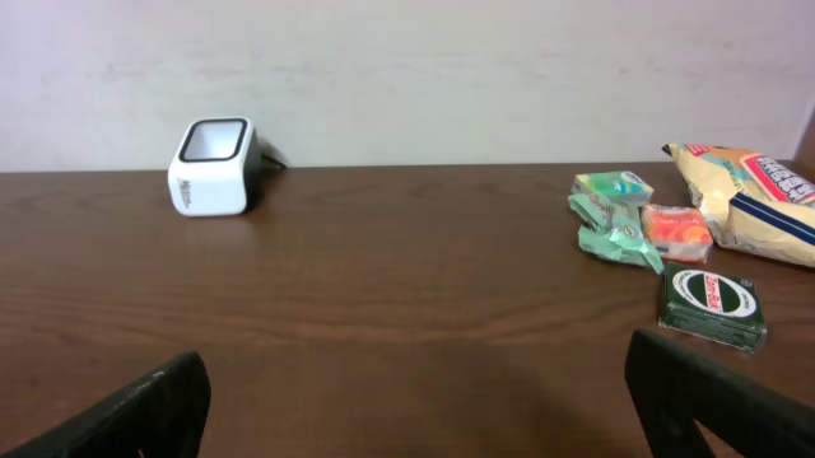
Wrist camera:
The green Zam-Buk box located at (711, 309) on the left side of the tool?
(a) No
(b) Yes
(a)
how far away is the packet located at (615, 241) from the camera in this shot
(a) 0.378 meters
(b) 0.087 meters
(c) 0.181 meters
(a)
How should I move, left or right, to get my gripper in line with the packet located at (615, 241)?
(a) right
(b) left
(a)
How far ahead of the fingertips is the green Zam-Buk box located at (711, 309), measured along the gripper's pointing direction?
(a) 0.086 meters
(b) 0.816 meters
(c) 0.386 meters
(d) 0.182 meters
(d)
